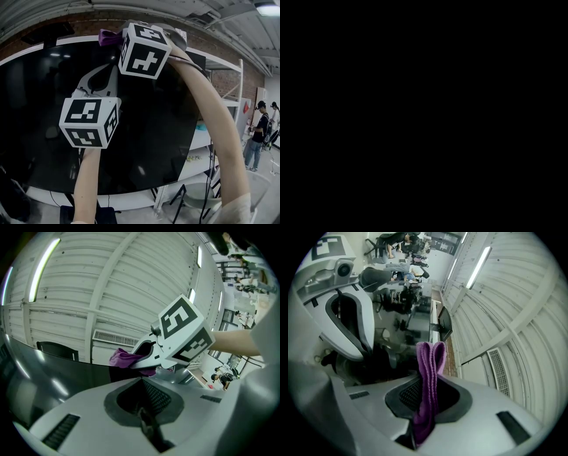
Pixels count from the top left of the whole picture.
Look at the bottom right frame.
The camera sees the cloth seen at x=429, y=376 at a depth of 3.4 inches.
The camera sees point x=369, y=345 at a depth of 2.3 inches.
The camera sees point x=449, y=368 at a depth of 49.1 inches.
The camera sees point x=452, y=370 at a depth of 48.7 inches.
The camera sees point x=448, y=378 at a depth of 3.2 inches.
